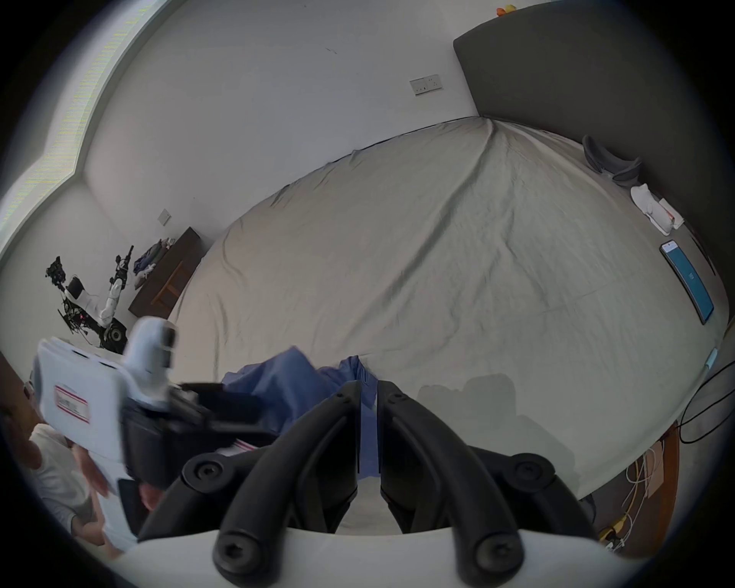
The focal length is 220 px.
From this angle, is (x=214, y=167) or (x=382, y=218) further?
(x=214, y=167)

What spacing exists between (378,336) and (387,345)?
0.069 feet

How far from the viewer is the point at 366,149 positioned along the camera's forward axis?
1077 mm

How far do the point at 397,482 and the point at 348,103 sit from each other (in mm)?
1445

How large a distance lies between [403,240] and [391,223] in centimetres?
7.7

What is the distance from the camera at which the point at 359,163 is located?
904 mm

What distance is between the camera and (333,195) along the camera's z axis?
2.410 feet

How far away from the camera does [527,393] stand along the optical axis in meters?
0.164

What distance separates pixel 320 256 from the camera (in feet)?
1.581

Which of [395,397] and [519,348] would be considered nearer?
[395,397]

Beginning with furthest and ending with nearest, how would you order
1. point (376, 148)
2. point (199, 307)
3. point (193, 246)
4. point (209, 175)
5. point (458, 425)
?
point (193, 246)
point (209, 175)
point (376, 148)
point (199, 307)
point (458, 425)

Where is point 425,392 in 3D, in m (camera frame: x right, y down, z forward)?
(0.063, 0.105, 0.214)

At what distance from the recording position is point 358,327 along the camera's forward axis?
1.020 feet

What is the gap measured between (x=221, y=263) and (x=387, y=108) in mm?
1225

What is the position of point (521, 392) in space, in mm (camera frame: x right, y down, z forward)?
(153, 97, 168)

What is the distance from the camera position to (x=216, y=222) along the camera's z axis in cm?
141.9

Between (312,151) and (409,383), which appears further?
(312,151)

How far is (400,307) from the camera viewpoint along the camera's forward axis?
30.0 cm

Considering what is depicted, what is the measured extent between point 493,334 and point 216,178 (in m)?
1.750

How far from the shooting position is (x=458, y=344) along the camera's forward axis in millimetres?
232

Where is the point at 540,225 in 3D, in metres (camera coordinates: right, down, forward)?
(0.285, -0.114, 0.274)

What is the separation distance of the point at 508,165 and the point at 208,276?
1225mm

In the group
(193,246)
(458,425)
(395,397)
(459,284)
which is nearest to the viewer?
(395,397)
